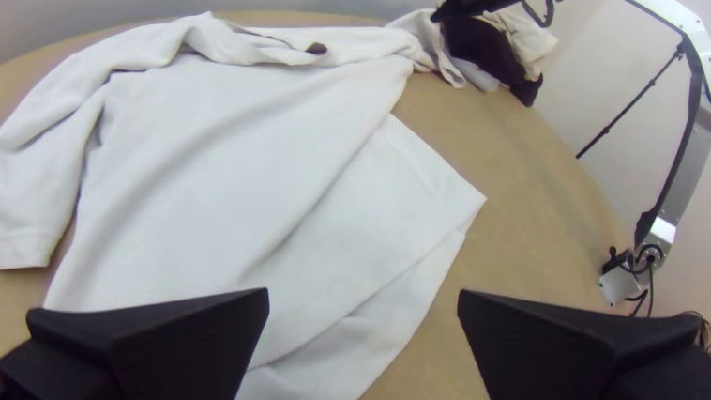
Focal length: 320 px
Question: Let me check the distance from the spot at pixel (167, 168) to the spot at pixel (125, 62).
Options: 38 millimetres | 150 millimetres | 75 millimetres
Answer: 150 millimetres

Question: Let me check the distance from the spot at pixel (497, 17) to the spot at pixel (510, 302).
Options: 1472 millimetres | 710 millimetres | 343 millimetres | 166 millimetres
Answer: 710 millimetres

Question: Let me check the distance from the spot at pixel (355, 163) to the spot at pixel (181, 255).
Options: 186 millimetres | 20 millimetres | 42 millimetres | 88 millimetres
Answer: 186 millimetres

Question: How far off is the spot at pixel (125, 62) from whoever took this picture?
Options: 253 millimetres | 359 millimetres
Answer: 253 millimetres

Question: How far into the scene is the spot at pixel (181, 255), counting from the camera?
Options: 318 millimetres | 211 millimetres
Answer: 211 millimetres

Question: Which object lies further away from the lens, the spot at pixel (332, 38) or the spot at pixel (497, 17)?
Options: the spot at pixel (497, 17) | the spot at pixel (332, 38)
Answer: the spot at pixel (497, 17)

